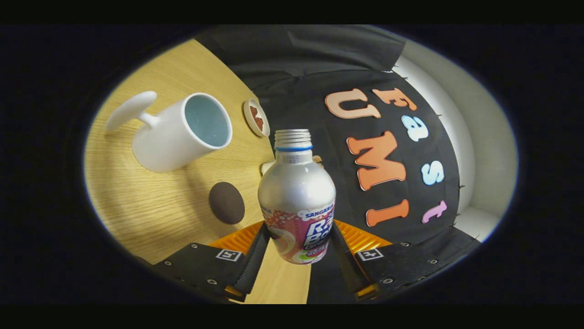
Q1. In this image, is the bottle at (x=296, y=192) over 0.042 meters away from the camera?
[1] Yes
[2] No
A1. [1]

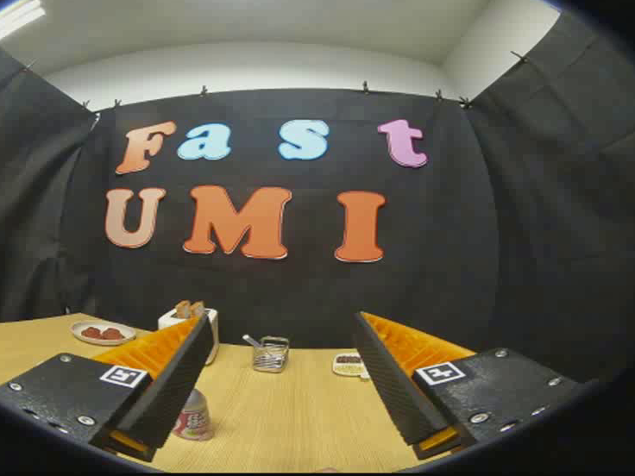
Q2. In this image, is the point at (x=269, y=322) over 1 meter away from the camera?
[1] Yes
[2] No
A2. [2]

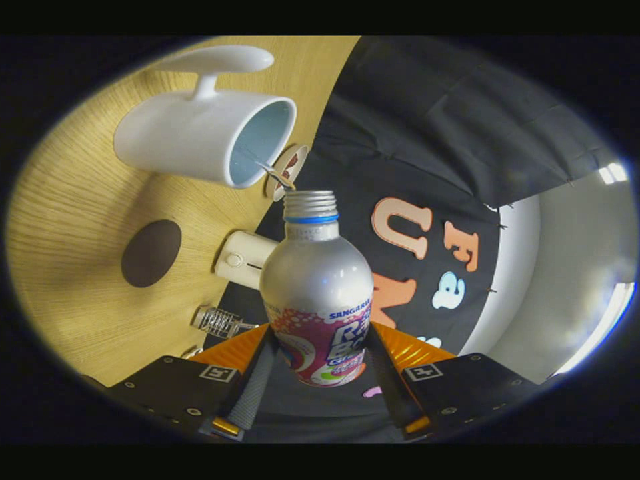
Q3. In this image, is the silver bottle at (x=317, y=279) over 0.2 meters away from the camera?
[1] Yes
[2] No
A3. [2]

